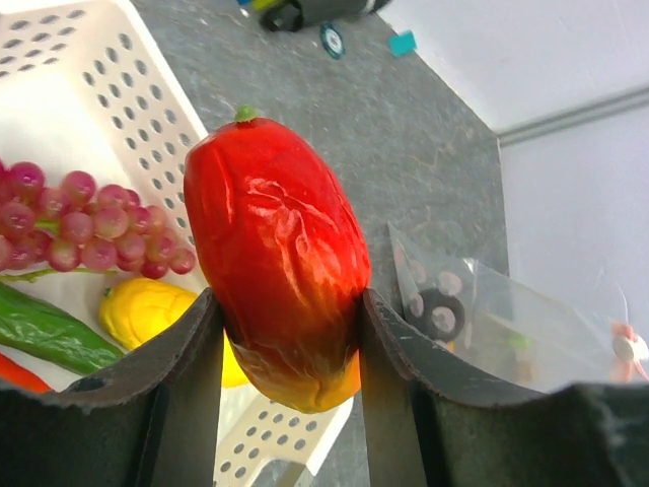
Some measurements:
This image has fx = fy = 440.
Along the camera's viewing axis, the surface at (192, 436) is 89 mm out.
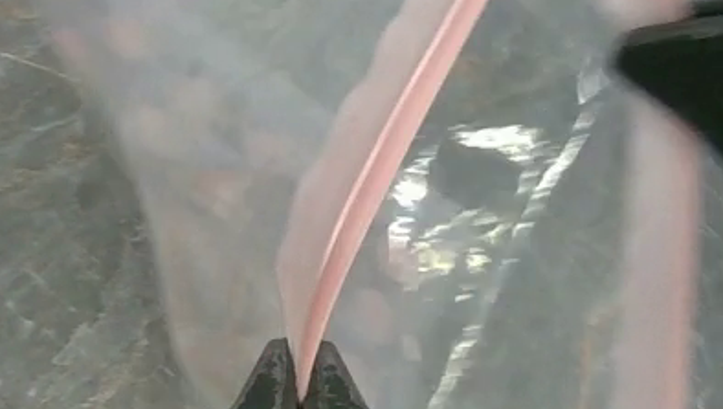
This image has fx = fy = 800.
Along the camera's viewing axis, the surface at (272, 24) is 403 mm out.
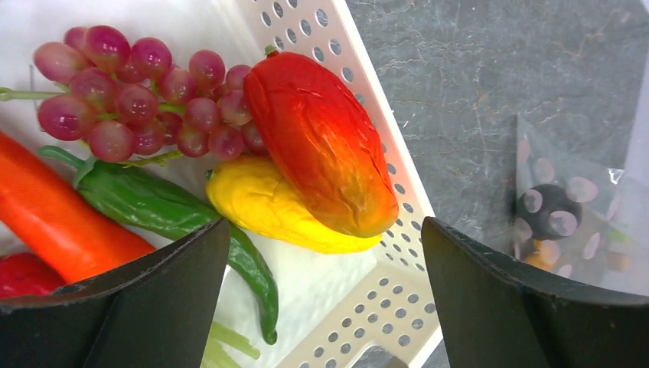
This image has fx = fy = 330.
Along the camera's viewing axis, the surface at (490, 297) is 86 mm out.
